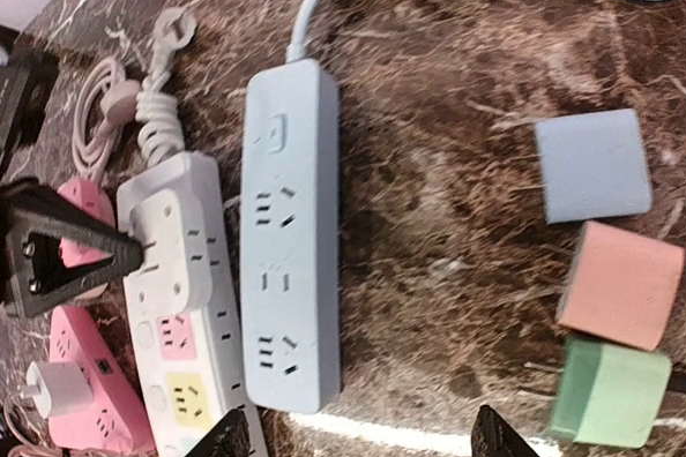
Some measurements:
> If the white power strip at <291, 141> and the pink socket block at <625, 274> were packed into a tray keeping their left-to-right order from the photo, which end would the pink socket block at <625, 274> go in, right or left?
right
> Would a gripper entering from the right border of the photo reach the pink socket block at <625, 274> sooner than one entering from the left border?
yes
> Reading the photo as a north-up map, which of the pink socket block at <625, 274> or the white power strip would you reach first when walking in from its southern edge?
the pink socket block
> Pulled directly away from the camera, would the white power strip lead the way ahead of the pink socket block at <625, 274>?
yes
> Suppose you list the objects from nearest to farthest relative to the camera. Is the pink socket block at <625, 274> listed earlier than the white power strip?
yes
